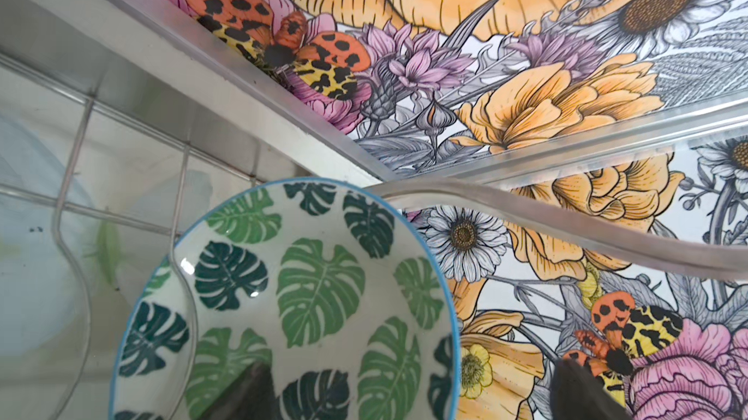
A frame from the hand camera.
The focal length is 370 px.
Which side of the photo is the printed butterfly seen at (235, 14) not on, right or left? right
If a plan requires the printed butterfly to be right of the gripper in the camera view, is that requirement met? no
